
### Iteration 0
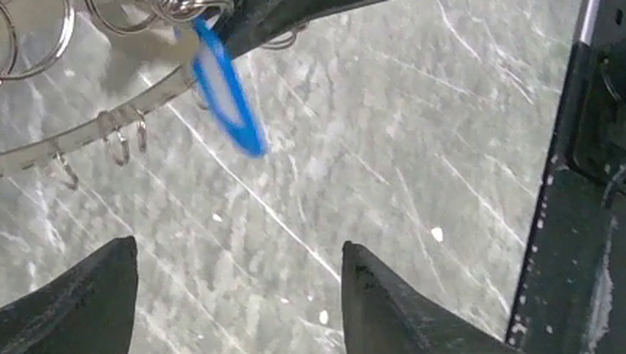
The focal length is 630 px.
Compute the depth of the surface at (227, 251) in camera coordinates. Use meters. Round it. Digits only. 0.40
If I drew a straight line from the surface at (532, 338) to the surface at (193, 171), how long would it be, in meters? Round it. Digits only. 0.27
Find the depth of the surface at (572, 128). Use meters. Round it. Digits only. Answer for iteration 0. 0.52

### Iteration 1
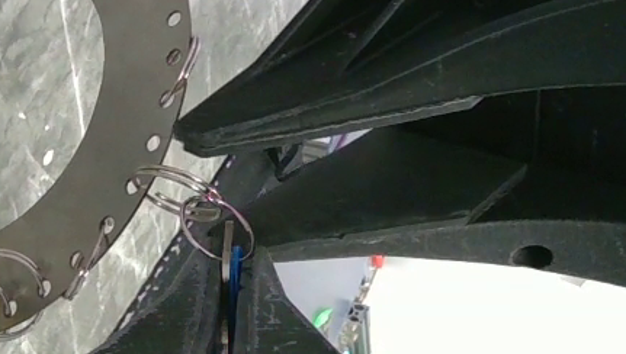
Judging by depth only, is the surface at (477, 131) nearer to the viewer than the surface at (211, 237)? No
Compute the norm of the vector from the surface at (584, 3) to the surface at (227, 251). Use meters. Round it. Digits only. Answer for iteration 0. 0.40
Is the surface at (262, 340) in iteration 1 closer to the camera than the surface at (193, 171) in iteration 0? Yes

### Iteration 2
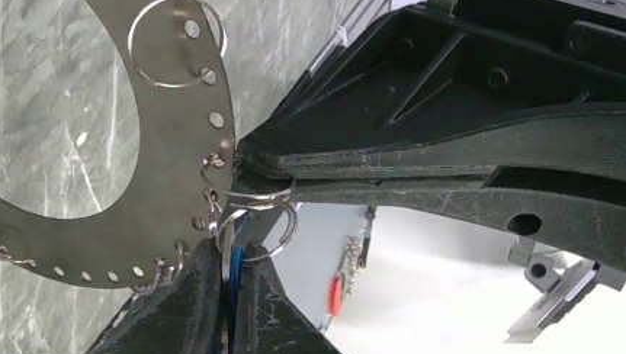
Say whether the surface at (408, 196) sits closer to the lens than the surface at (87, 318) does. Yes

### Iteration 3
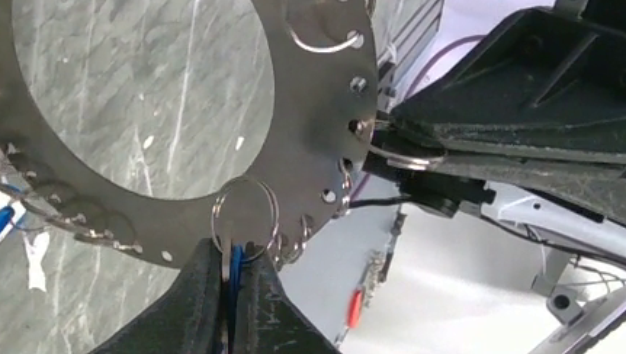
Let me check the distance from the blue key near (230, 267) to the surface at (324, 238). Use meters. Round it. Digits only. 0.59
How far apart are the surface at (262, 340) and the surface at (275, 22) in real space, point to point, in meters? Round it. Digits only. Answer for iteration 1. 0.44
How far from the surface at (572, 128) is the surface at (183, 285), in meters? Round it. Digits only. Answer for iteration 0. 0.34
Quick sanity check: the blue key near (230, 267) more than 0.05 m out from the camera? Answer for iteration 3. Yes
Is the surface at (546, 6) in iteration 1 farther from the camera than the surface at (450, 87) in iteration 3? No
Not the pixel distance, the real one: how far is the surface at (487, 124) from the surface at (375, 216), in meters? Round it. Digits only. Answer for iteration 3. 0.77
